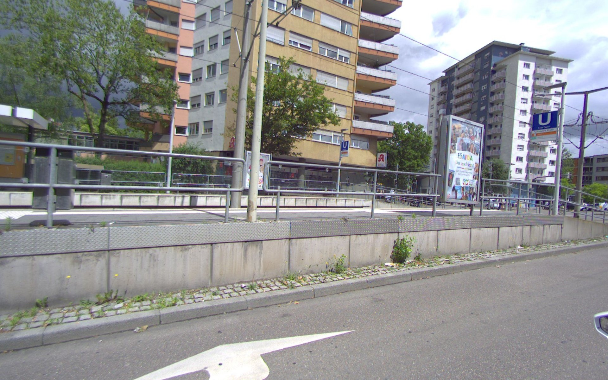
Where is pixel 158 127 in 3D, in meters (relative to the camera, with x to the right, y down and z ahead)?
(-16.25, -6.82, 34.30)

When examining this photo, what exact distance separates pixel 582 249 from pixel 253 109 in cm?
1006

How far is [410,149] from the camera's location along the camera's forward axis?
41.4 metres

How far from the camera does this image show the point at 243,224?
14.6ft

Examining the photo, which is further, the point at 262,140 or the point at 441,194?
the point at 262,140

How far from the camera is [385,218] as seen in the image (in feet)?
19.4

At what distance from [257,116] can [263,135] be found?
67.9 ft

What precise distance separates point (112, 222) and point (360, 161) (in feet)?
103

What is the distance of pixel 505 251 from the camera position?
7395mm

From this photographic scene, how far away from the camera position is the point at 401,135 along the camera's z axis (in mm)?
41013

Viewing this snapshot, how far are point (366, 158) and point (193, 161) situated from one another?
18694mm

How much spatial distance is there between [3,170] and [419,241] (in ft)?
46.5

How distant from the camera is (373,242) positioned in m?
5.80

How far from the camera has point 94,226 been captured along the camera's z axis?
365 cm

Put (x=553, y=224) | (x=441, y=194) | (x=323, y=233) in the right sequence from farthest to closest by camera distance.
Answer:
(x=553, y=224) → (x=441, y=194) → (x=323, y=233)

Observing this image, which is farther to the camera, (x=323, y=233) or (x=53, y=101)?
(x=53, y=101)

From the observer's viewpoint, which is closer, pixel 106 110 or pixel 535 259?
pixel 535 259

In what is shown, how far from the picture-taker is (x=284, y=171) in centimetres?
3467

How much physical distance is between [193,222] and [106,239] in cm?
98

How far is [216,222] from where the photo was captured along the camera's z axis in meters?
4.28

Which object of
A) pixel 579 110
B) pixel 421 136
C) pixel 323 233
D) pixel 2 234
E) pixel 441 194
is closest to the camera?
pixel 2 234

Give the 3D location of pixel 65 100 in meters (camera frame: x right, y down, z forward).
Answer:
(-23.13, -8.42, 29.90)

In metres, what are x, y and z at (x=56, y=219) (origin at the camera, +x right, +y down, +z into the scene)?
(-3.17, 0.34, 3.96)
